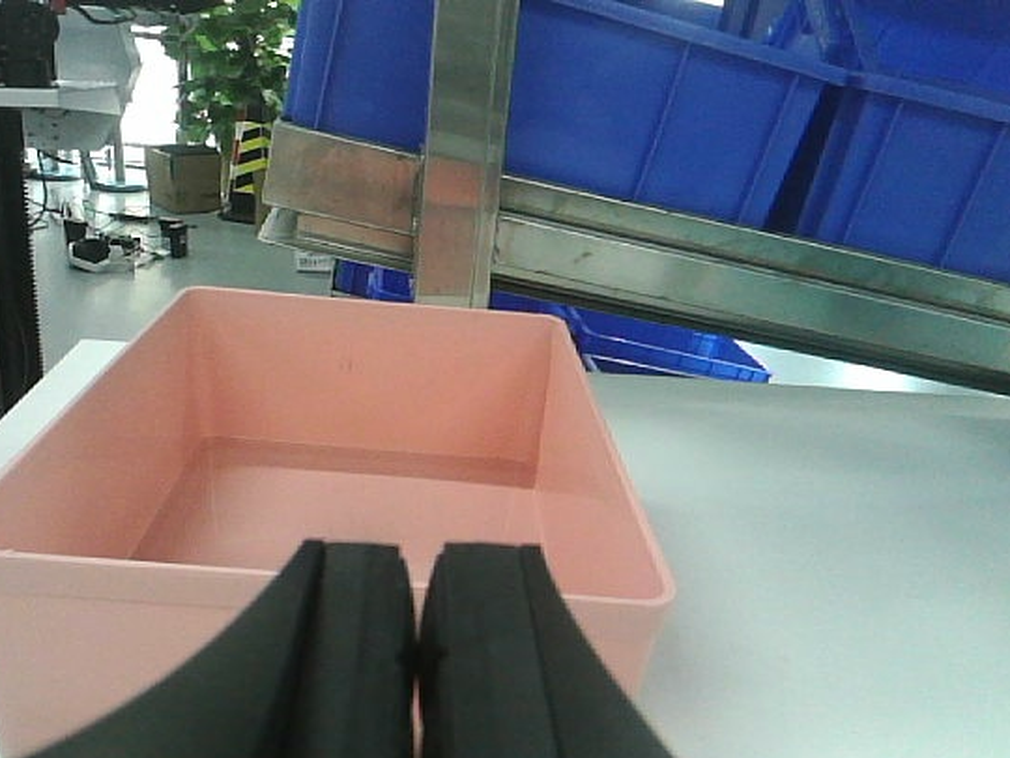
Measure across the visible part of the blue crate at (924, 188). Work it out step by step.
Physical size ≈ 14.2 cm
Edges: (909, 258), (946, 90)
Size in pixels = √((946 − 909)² + (258 − 90)²) = 172 px
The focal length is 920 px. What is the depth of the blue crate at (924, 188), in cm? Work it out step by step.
Depth = focal length × physical size / size in pixels = 920 × 14.2 / 172 = 76.0 cm
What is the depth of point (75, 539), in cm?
38.5
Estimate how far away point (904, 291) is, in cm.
79.9
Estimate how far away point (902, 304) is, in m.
0.804
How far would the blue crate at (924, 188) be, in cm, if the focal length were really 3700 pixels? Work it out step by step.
Depth = focal length × physical size / size in pixels = 3700 × 14.2 / 172 = 305.5 cm
